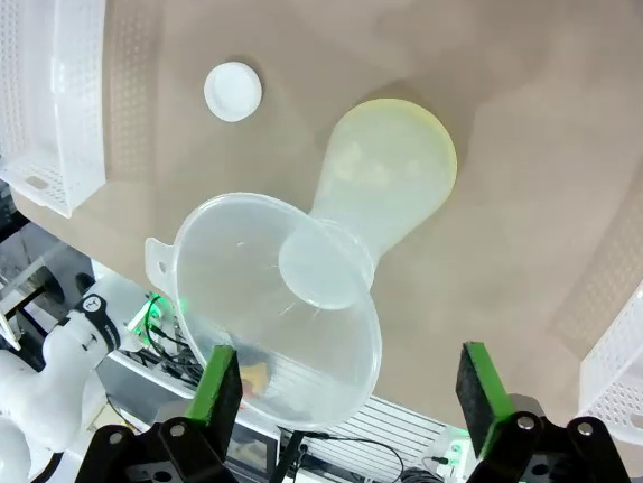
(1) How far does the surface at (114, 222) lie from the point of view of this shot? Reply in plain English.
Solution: About 506 millimeters from the camera.
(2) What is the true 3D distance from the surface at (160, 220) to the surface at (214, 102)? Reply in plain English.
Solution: It comes to 183 millimeters.
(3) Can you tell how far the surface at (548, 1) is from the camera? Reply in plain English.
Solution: 218 millimeters or so.
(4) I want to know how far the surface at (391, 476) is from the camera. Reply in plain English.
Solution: The depth is 849 millimeters.
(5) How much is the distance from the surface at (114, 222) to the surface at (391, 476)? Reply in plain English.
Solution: That's roughly 815 millimeters.
